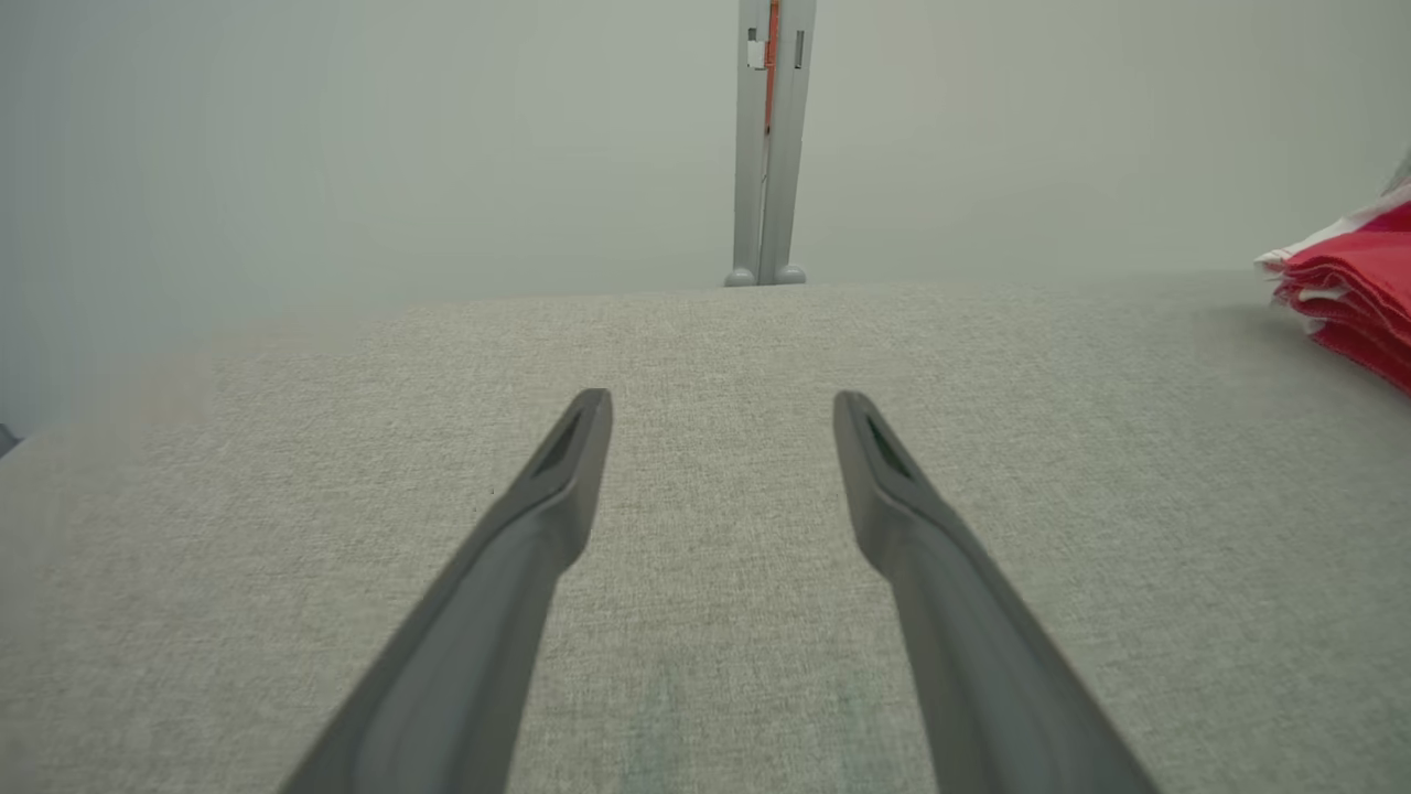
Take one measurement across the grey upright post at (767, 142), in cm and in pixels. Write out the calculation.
Physical size ≈ 7.5 cm
Endpoints: (735, 142), (801, 144)
Size in pixels = sqrt((801 - 735)^2 + (144 - 142)^2) = 66 px
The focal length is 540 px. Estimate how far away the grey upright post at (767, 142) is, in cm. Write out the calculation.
Depth = focal length * physical size / size in pixels = 540 * 7.5 / 66 = 61.4 cm
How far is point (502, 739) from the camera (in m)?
0.062
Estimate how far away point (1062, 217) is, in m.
0.705
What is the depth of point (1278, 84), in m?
0.635
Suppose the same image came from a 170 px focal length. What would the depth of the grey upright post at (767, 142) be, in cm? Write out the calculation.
Depth = focal length * physical size / size in pixels = 170 * 7.5 / 66 = 19.3 cm
